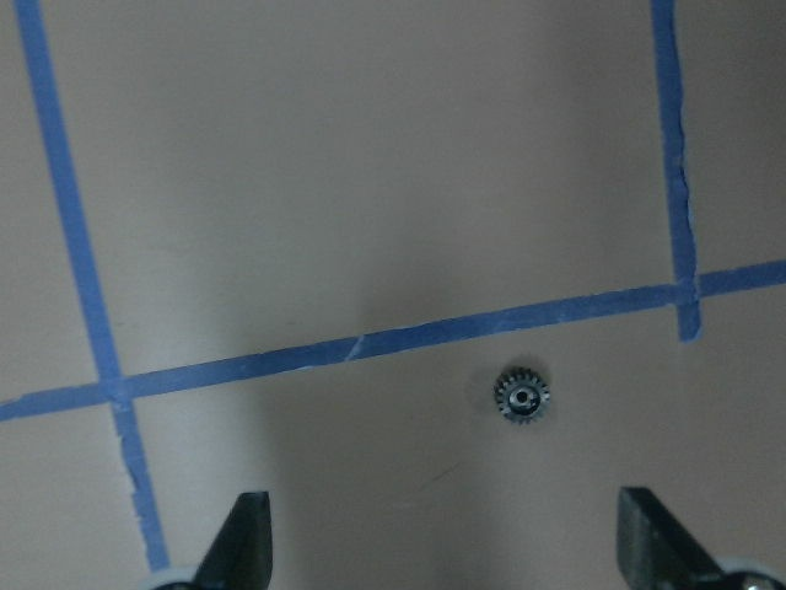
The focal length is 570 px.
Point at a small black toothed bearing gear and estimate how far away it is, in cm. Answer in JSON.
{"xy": [522, 396], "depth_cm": 24.2}
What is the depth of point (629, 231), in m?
0.23
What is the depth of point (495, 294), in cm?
23.7
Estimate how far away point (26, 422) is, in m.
0.25
